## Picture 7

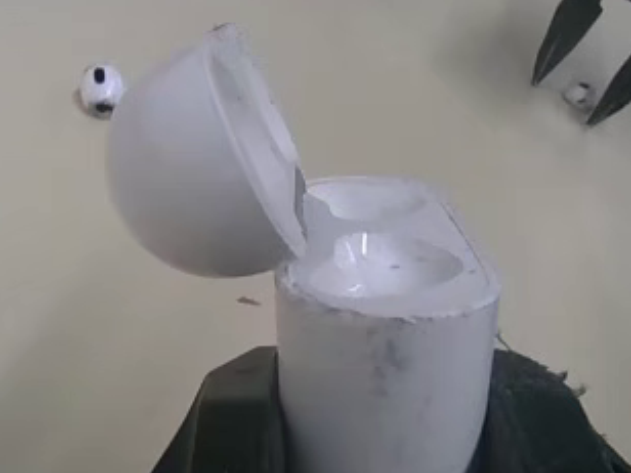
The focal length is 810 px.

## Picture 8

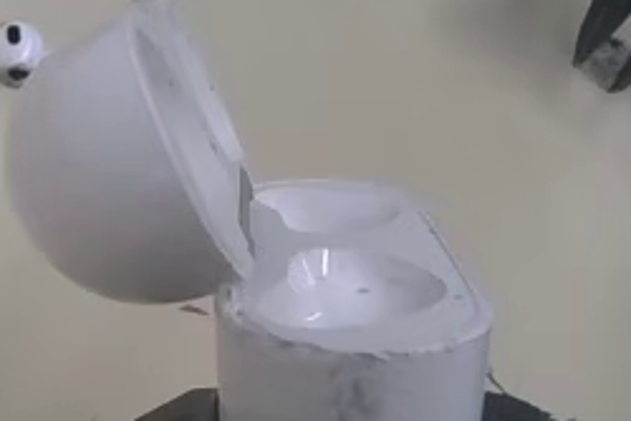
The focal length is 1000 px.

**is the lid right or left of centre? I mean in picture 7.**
left

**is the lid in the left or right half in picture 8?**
left

